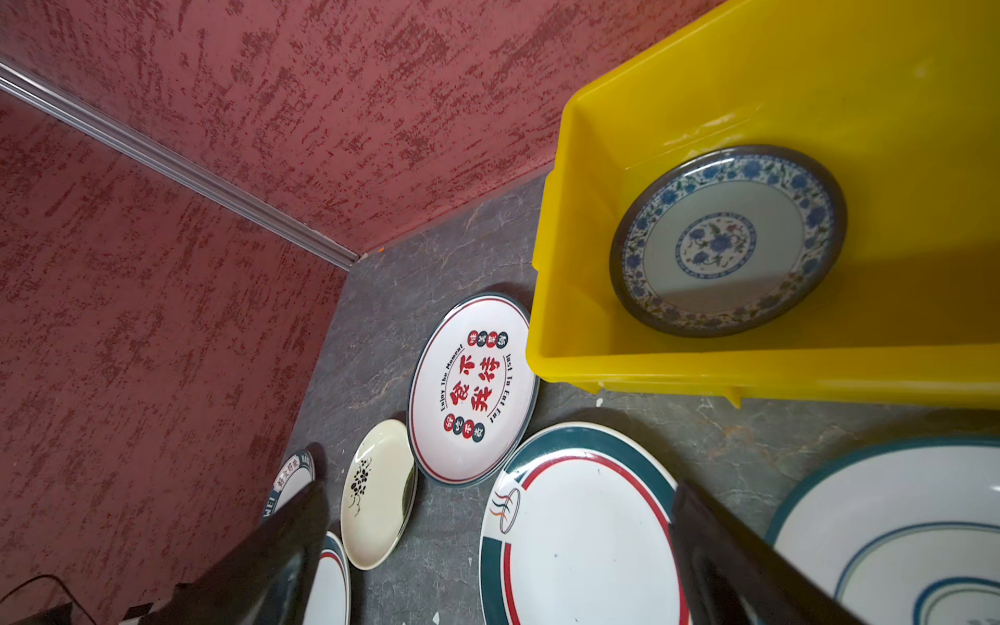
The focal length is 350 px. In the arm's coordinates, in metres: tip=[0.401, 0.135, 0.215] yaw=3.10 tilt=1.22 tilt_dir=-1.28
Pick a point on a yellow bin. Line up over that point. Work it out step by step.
Yellow bin: pixel (649, 358)
Spot straight below the gripper: (704, 539)
Gap right in the image ≈ 0.024 m, ignoring height (the point only appears left of the landing spot because of the viewpoint)
Gap up in the image ≈ 0.070 m
Image right, in the arm's axes = (cos(yaw), sin(yaw)) = (cos(3.10), sin(3.10)) = (-0.999, 0.042)
Image up, in the arm's axes = (-sin(yaw), cos(yaw)) = (-0.042, -0.999)
Move = gap right × image right + gap up × image up = 0.024 × (-0.999, 0.042) + 0.070 × (-0.042, -0.999) = (-0.027, -0.069) m
Target = tip + move = (0.401, 0.135) + (-0.027, -0.069) = (0.374, 0.066) m
Distance to move = √((-0.027)² + (-0.069)²) = 0.074 m
Already lined up (within 0.02 m)? 0.074 ≥ 0.02, so no
